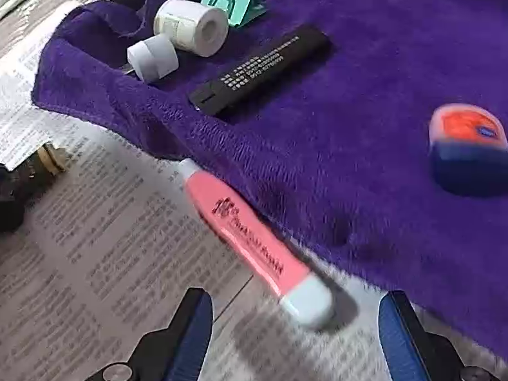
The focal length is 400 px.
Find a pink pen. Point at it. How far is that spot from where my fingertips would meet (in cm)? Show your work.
Where the fingertips would meet: pixel (298, 307), depth ≈ 12.9 cm
Pink pen: pixel (306, 298), depth ≈ 12.8 cm
Ahead = object depth − fingertip depth = 12.8 − 12.9 = -0.1 cm
Right of the fingertips ≈ 0.3 cm
Down from the fingertips ≈ -0.3 cm
Distance = √(ahead² + right² + down²) = √((-0.1)² + 0.3² + (-0.3)²) = 0.4 cm
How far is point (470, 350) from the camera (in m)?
0.125
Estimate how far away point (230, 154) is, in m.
0.135
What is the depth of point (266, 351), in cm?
13.1
